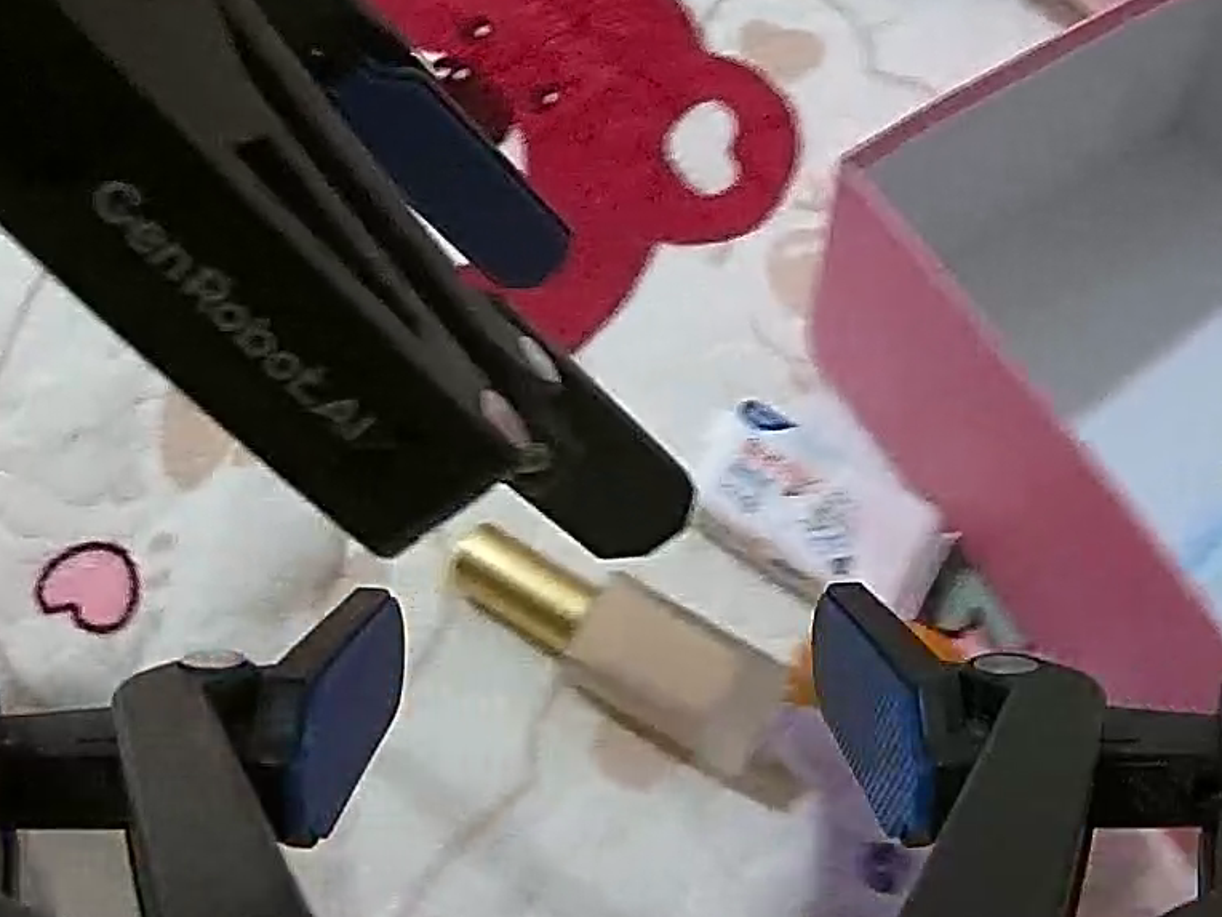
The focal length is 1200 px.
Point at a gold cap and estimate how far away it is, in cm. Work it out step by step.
Pixel: (535, 597)
Opposite edges: (455, 548), (580, 625)
Size in the image = √((580 - 455)² + (625 - 548)²) = 147 px
Actual size ≈ 4.6 cm
Distance = focal length × actual size / size in the image = 1200 × 4.6 / 147 = 37.6 cm
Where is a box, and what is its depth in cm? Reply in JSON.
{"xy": [1192, 258], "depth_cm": 42.3}
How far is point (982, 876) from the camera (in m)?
0.065
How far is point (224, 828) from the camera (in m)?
0.069
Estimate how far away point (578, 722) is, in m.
0.352
